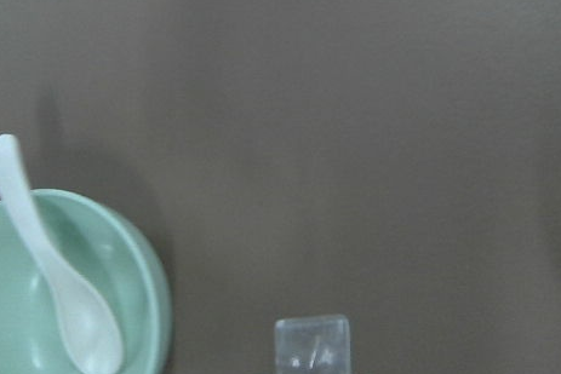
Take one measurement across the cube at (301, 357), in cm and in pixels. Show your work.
Real size ≈ 1.9 cm
Edge pixels: (275, 357), (350, 357)
Size in pixels = 350 - 275 = 75 px
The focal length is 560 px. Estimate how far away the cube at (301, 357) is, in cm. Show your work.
Depth = focal length * real size / size in pixels = 560 * 1.9 / 75 = 14.2 cm
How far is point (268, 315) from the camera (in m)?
0.305
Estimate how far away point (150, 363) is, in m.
0.268
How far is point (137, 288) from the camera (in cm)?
31.8
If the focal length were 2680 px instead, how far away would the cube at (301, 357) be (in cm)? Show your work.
Depth = focal length * real size / size in pixels = 2680 * 1.9 / 75 = 67.9 cm
